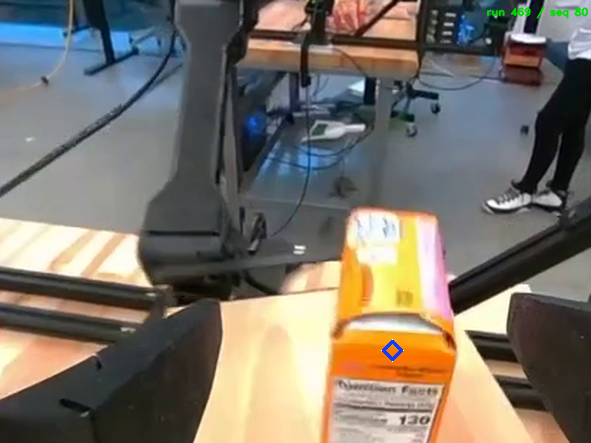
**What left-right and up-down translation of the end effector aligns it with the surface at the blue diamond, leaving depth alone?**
Right: 0.4 inches; down: 0.8 inches.

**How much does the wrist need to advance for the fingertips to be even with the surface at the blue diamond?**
Roughly 0.7 inches.

